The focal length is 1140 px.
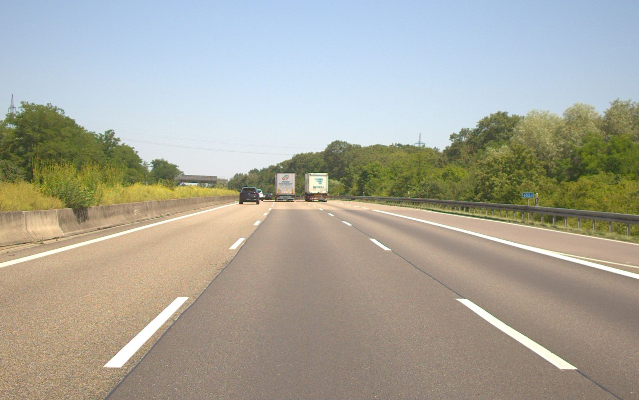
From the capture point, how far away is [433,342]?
11.2 meters

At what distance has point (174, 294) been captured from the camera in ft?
51.7

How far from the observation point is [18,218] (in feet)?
93.7

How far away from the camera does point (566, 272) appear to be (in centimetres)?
2087

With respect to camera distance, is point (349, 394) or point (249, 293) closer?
point (349, 394)

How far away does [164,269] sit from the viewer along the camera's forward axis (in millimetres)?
20498

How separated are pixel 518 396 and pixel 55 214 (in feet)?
82.7

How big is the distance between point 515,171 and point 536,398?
232ft

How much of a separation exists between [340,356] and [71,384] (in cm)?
264

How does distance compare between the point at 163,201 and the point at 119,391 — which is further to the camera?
the point at 163,201

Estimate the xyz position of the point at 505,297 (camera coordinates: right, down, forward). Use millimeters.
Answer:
(2604, 1397, 15808)

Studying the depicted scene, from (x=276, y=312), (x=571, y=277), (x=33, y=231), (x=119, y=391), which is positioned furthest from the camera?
(x=33, y=231)

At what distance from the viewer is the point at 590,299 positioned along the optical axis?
1538cm

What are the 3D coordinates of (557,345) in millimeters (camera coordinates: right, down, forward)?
(2326, 1440, 11051)

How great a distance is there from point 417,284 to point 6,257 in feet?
32.0

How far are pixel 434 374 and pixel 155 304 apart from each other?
5948mm

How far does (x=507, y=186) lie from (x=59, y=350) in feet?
224

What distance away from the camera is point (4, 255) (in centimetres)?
2418

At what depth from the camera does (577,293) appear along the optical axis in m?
16.6

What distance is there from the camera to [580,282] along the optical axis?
18672 mm

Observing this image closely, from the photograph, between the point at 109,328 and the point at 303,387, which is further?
the point at 109,328

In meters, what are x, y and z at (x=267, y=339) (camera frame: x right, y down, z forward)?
(-0.49, 1.41, 11.29)

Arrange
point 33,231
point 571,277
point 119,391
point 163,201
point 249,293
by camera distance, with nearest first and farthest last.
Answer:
point 119,391
point 249,293
point 571,277
point 33,231
point 163,201
